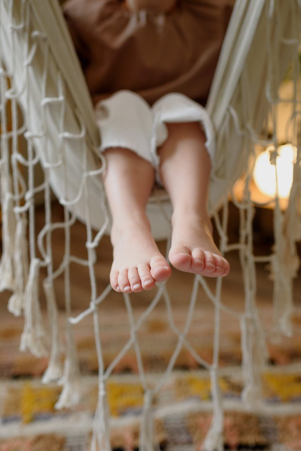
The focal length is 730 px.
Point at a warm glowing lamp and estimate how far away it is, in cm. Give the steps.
Location: (270, 171)
Edges: (268, 196), (284, 144)
Size in the image = sqrt((284 - 268)^2 + (196 - 144)^2) = 54 px
Real size: about 12.8 cm
Depth = focal length * real size / size in the image = 730 * 12.8 / 54 = 173.0 cm
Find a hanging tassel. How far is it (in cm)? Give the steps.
Location: (283, 275)
Edges: (278, 340), (289, 208)
Size in the image = sqrt((289 - 278)^2 + (340 - 208)^2) = 132 px
Real size: about 20.6 cm
Depth = focal length * real size / size in the image = 730 * 20.6 / 132 = 113.9 cm
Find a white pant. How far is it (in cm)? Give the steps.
Location: (147, 122)
Edges: (97, 122), (210, 122)
Size in the image = 210 - 97 = 113 px
Real size: about 16.6 cm
Depth = focal length * real size / size in the image = 730 * 16.6 / 113 = 107.2 cm
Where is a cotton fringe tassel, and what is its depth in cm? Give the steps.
Location: (55, 340)
Edges: (51, 281), (54, 380)
Size in the image = sqrt((54 - 51)^2 + (380 - 281)^2) = 99 px
Real size: about 15.0 cm
Depth = focal length * real size / size in the image = 730 * 15.0 / 99 = 110.6 cm
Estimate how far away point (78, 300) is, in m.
1.60
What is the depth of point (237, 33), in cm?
100.4
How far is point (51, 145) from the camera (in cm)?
106.5
